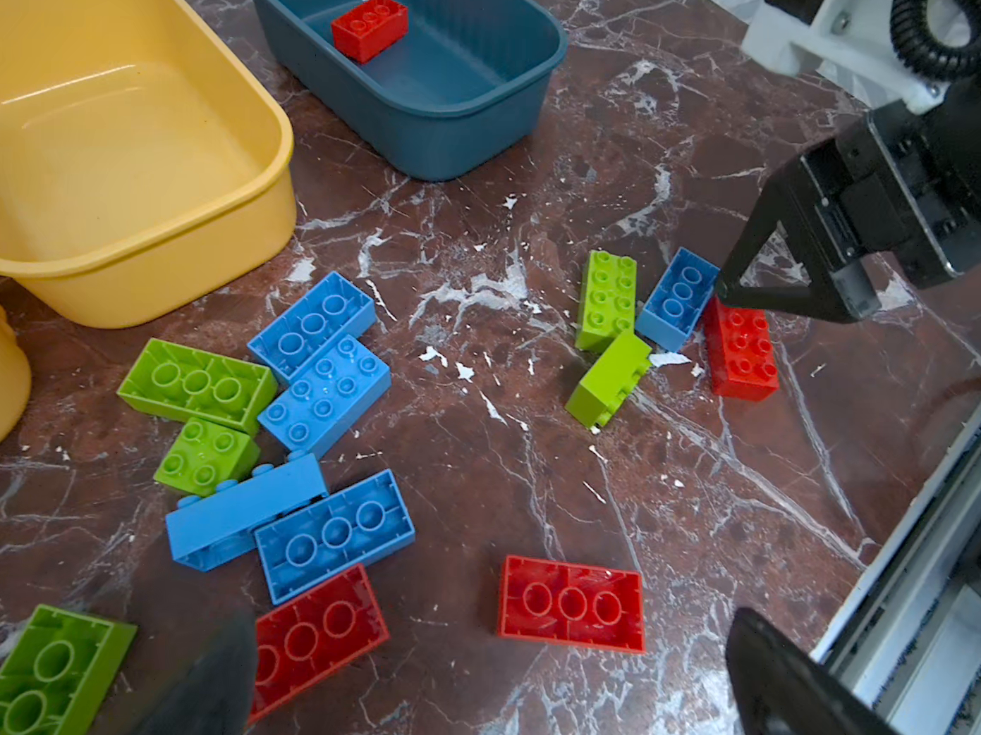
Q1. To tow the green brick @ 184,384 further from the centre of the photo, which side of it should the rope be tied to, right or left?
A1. left

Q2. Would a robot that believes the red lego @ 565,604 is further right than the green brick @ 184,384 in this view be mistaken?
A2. no

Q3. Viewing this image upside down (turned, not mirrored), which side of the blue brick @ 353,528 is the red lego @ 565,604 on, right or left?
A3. left

